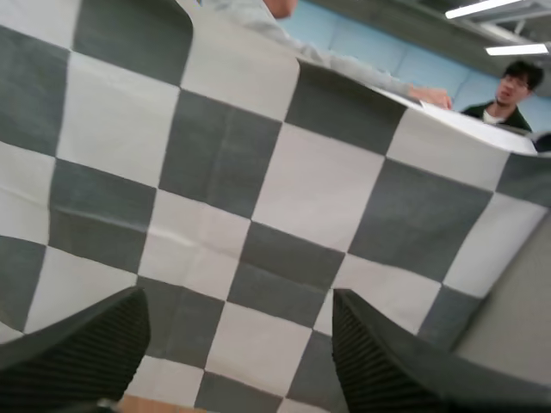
* **point (381, 371)-point (289, 260) closer to camera:** Point (381, 371).
* **Euclidean distance point (441, 273) to point (413, 16):** 526 cm.
* **true distance point (289, 260) to point (175, 213):** 19 cm.
* **Euclidean distance point (381, 371) to point (378, 20):** 554 cm.
